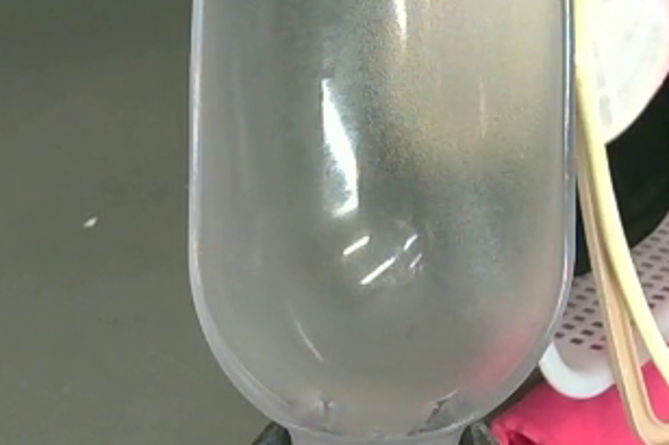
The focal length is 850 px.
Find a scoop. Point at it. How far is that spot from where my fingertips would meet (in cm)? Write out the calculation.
Where the fingertips would meet: pixel (380, 437), depth ≈ 14.9 cm
Scoop: pixel (381, 59), depth ≈ 12.3 cm
Ahead = object depth - fingertip depth = 12.3 - 14.9 = -2.6 cm
Right of the fingertips ≈ 0.1 cm
Down from the fingertips ≈ -5.8 cm
Distance = √(ahead² + right² + down²) = √((-2.6)² + 0.1² + (-5.8)²) = 6.4 cm
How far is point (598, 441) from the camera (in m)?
0.535
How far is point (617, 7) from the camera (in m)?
0.447
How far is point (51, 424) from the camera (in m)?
0.390
